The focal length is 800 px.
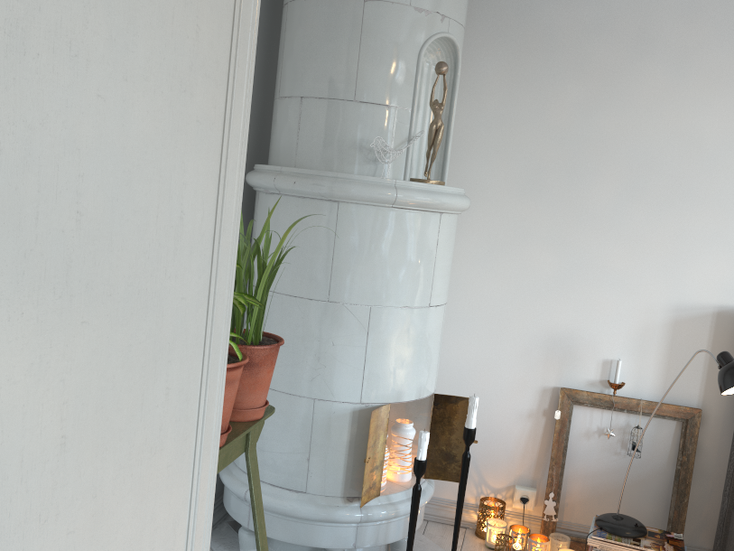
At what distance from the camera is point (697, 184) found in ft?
9.70

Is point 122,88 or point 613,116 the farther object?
point 613,116

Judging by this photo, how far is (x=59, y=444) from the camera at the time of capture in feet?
2.04

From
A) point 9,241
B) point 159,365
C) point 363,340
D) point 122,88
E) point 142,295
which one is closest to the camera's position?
point 9,241

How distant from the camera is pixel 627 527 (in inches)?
108

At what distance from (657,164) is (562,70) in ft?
1.66

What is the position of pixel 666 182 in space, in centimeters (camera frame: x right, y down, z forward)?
(112, -35, 298)

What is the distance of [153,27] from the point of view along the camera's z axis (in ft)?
2.23

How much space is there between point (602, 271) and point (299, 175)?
1286mm

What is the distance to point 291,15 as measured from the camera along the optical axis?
260 cm

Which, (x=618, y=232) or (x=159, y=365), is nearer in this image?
(x=159, y=365)

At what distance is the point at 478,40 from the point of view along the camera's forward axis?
3092 millimetres

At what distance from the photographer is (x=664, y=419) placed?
10.00 ft

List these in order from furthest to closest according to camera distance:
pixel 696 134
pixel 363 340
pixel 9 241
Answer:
pixel 696 134 > pixel 363 340 > pixel 9 241

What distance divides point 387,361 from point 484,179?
953 mm

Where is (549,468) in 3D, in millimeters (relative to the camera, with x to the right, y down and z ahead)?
(714, 755, 3101)

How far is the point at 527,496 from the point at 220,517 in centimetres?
120

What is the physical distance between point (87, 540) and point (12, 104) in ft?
1.22

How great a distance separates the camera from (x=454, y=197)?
258 centimetres

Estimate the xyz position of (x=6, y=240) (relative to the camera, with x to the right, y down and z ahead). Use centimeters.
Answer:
(-24, -2, 53)

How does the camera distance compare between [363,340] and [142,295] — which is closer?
[142,295]

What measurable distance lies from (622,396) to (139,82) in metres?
2.75

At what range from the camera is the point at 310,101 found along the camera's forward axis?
8.32 feet
